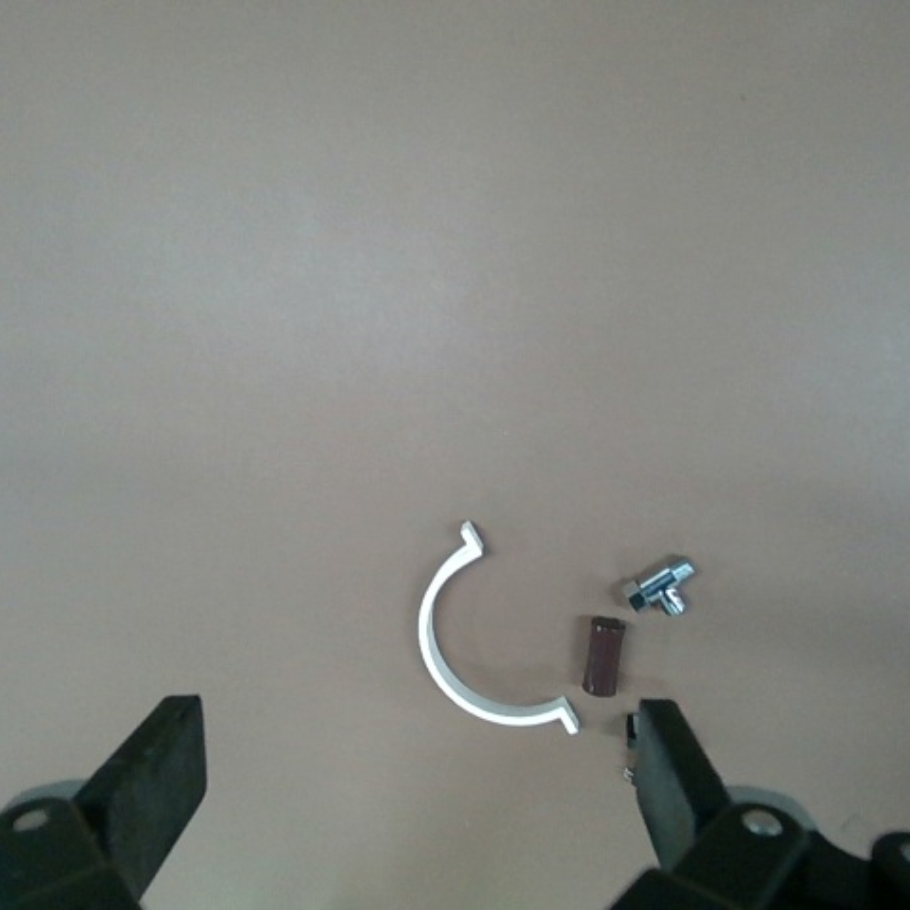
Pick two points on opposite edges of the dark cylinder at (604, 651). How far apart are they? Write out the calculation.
True size ~ 6.5 cm
Edge pixels: (598, 696), (609, 619)
Size in the image = sqrt((609 - 598)**2 + (696 - 619)**2) = 78 px
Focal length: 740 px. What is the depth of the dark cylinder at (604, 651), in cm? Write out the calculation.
Depth = focal length * true size / size in the image = 740 * 6.5 / 78 = 61.7 cm
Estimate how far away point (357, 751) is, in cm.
67.5
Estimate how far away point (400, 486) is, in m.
0.640
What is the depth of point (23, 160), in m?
0.654
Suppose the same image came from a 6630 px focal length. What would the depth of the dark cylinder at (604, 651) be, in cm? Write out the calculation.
Depth = focal length * true size / size in the image = 6630 * 6.5 / 78 = 552.5 cm
